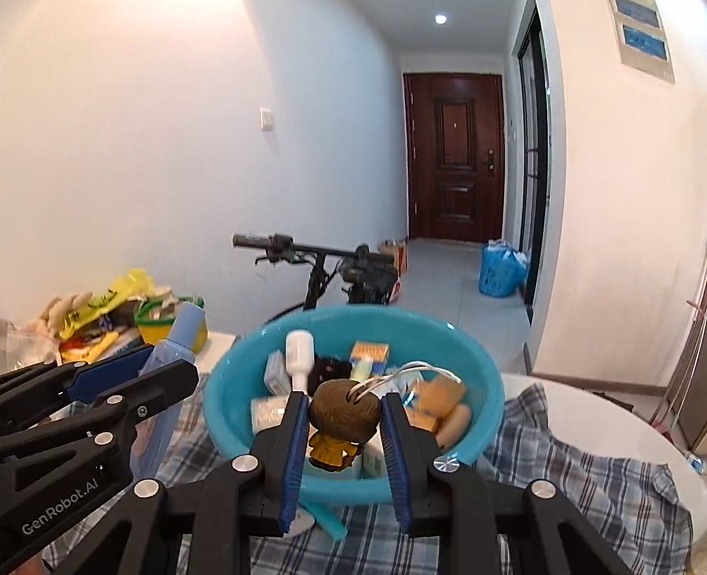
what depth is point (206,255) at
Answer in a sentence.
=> Along the camera's viewing axis, point (206,255) is 41.8 in out.
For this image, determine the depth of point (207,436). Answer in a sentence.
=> From the lens, point (207,436) is about 14.0 in away.
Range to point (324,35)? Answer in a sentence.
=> From the viewpoint of this photo, point (324,35) is 62.8 in away.
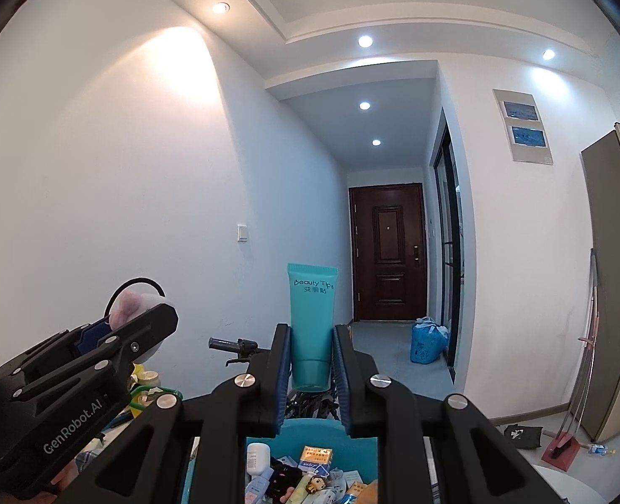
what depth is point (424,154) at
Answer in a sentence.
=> Along the camera's viewing axis, point (424,154) is 122.6 in out.
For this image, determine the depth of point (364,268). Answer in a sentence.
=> From the lens, point (364,268) is about 159.9 in away.
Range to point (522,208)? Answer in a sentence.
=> From the viewpoint of this photo, point (522,208) is 41.9 in away.
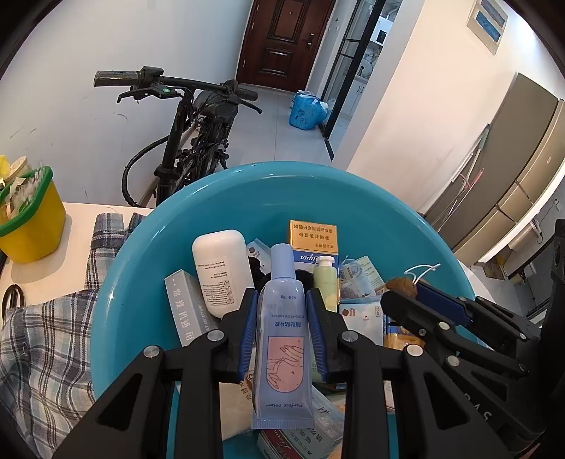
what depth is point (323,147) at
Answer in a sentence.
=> Along the camera's viewing axis, point (323,147) is 80.9 in out.
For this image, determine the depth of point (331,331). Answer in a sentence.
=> From the lens, point (331,331) is about 3.2 in away.
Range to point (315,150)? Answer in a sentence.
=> From the viewpoint of this photo, point (315,150) is 77.1 in away.
